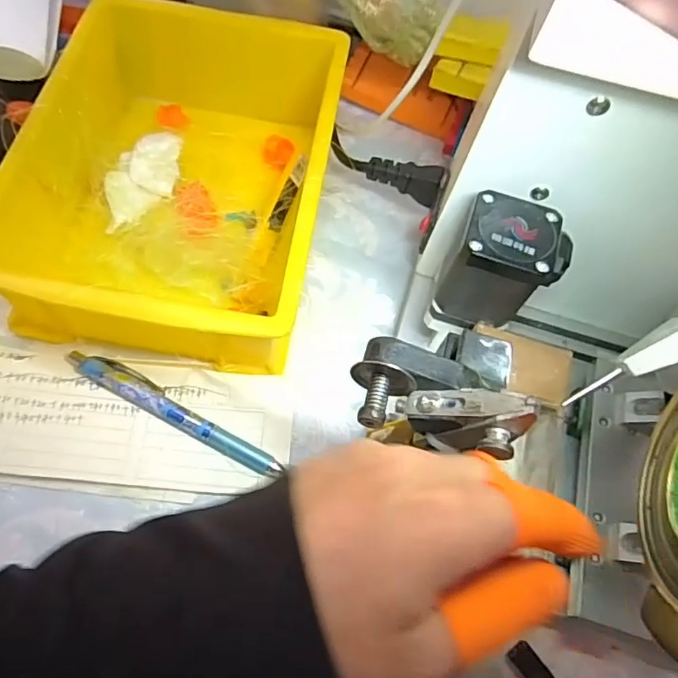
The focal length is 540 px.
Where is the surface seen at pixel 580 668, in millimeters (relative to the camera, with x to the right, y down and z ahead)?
(118, 165, 277)

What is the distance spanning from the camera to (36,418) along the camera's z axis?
291 mm

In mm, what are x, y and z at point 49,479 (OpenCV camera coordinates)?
(-160, 78, 280)

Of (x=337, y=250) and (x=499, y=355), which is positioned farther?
(x=337, y=250)

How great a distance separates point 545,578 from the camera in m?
0.160

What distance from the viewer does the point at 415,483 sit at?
0.147m

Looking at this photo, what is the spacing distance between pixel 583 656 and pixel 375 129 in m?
0.376

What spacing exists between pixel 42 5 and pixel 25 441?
30.6 cm

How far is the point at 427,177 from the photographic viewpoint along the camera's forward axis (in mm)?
343

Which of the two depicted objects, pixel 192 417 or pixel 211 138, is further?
pixel 211 138

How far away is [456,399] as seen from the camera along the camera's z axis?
0.195 m

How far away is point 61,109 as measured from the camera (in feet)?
1.065

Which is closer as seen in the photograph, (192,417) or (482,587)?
(482,587)

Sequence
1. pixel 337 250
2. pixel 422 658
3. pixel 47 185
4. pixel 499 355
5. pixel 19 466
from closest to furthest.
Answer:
pixel 422 658 < pixel 499 355 < pixel 19 466 < pixel 47 185 < pixel 337 250

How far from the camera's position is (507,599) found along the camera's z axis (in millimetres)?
154

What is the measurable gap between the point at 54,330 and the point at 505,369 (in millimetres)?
256

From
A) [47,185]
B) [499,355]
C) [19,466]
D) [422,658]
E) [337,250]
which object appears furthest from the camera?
[337,250]

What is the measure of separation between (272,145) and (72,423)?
0.245 metres

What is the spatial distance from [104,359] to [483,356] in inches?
8.54

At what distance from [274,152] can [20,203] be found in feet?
0.595

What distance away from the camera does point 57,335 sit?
1.035ft

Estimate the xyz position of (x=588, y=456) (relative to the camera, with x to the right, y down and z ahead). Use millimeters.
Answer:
(130, 63, 302)

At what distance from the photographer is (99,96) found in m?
0.362
